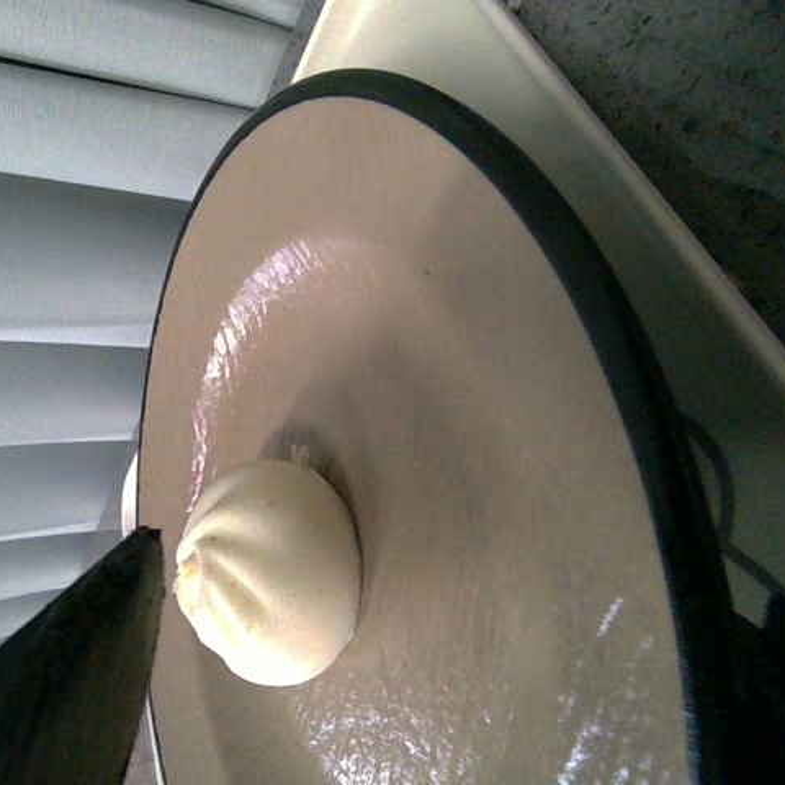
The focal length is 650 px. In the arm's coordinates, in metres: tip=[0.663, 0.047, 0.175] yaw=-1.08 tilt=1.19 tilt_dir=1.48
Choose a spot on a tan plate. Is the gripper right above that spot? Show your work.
Tan plate: pixel (391, 301)
Going straight down, the gripper lands at: (496, 534)
Error right in the image ~ -0.028 m
Error up in the image ~ 0.043 m
Image right, in the arm's axes = (cos(yaw), sin(yaw)) = (cos(-1.08), sin(-1.08)) = (0.471, -0.882)
Image up, in the arm's axes = (-sin(yaw), cos(yaw)) = (0.882, 0.471)
Move = error right * image right + error up * image up = -0.028 * (0.471, -0.882) + 0.043 * (0.882, 0.471) = (0.025, 0.045) m
Goal = tip + move = (0.663, 0.047) + (0.025, 0.045) = (0.688, 0.092) m
Distance to move = sqrt(0.025**2 + 0.045**2) = 0.051 m
Lined up (within 0.02 m)? 0.051 >= 0.02, so no
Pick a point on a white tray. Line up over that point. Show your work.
White tray: pixel (736, 380)
Going straight down, the gripper lands at: (496, 534)
Error right in the image ~ 0.025 m
Error up in the image ~ 0.026 m
Image right, in the arm's axes = (cos(yaw), sin(yaw)) = (cos(-1.08), sin(-1.08)) = (0.471, -0.882)
Image up, in the arm's axes = (-sin(yaw), cos(yaw)) = (0.882, 0.471)
Move = error right * image right + error up * image up = 0.025 * (0.471, -0.882) + 0.026 * (0.882, 0.471) = (0.035, -0.010) m
Goal = tip + move = (0.663, 0.047) + (0.035, -0.010) = (0.698, 0.037) m
Distance to move = sqrt(0.035**2 + (-0.010)**2) = 0.036 m
Lined up before the move (within 0.02 m)? 0.036 >= 0.02, so no
